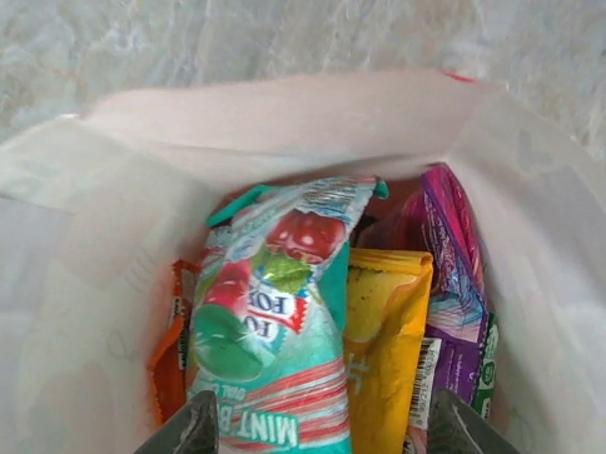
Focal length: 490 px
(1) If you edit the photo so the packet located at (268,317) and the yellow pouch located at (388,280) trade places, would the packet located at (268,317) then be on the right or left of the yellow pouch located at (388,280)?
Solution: Right
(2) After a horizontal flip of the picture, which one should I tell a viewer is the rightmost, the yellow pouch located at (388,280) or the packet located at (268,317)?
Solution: The packet
